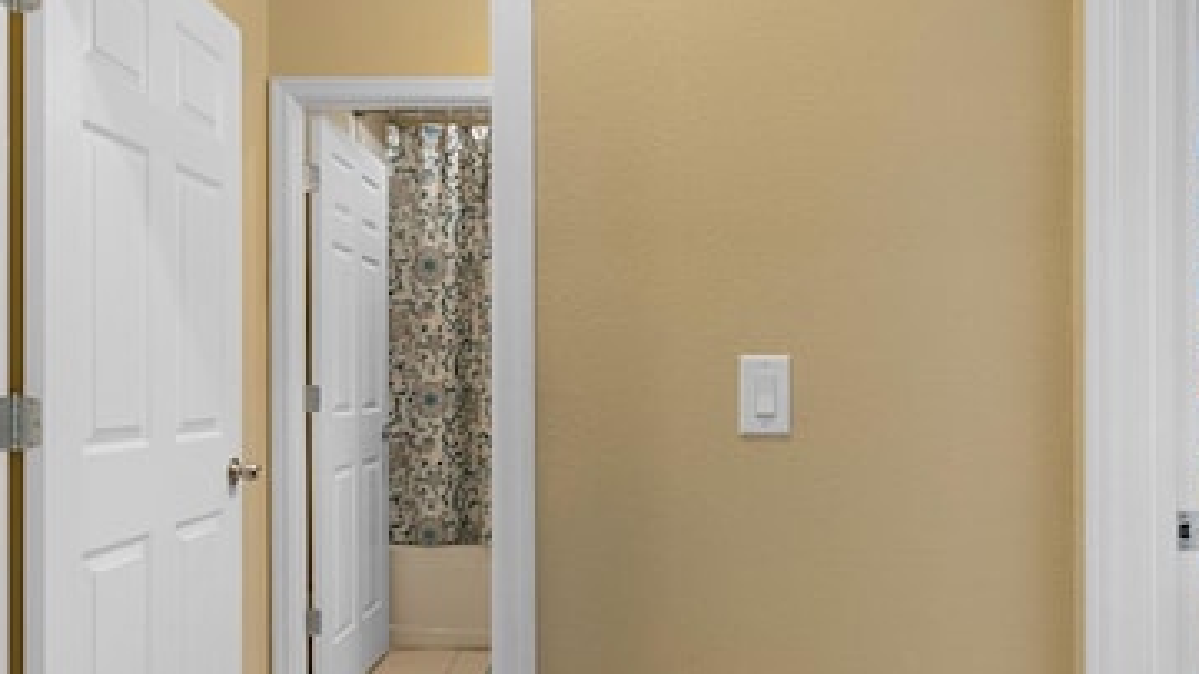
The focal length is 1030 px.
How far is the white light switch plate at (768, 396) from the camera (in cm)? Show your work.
Opposite edges: (765, 354), (765, 437)
True span ≈ 12.8 cm
Span in pixels = 437 - 354 = 83 px
Distance = focal length · true span / span in pixels = 1030 · 12.8 / 83 = 158.8 cm
